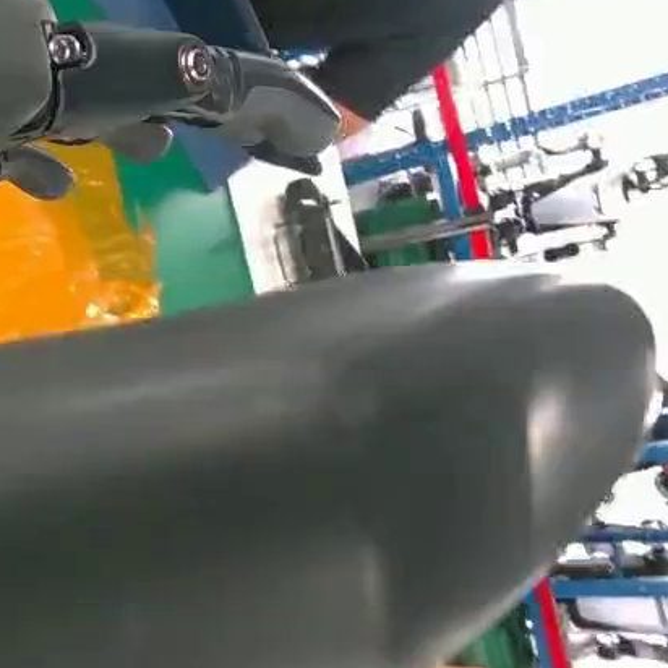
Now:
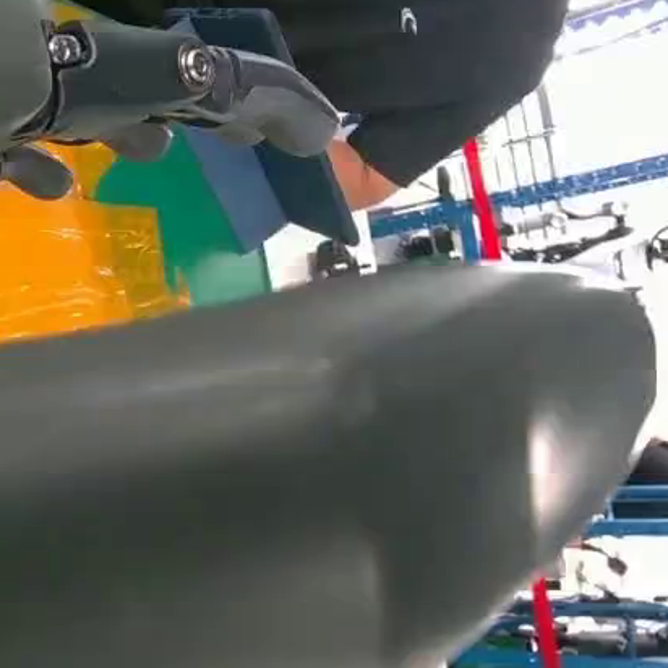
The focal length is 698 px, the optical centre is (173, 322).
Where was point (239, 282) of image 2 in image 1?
[205, 223]
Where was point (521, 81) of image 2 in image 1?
[485, 5]
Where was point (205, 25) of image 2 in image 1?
out of view
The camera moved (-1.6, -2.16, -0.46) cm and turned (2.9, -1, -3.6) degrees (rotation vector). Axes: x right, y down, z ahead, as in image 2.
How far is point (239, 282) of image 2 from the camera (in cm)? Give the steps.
Match in image 1: (205, 223)
Lens distortion: small
With the camera's turn undone = (205, 223) rotated by (-2.9, 1, 3.6) degrees = (222, 261)
Disparity in y = 261 − 282 = -21 px
Pixels from centre = 261 − 322 = -61 px
Depth = (focal length × move down − pixels from centre × move ahead) ÷ disparity = (698 × (-2.16) − (-61) × (-0.46)) ÷ (-21) = (-1507.68 − 28.06) ÷ (-21) = -1535.74 ÷ (-21) = 73.1 cm
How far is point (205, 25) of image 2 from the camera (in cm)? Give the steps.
Match in image 1: out of view, so can't triangulate
Depth by eye ≈ 58.9 cm
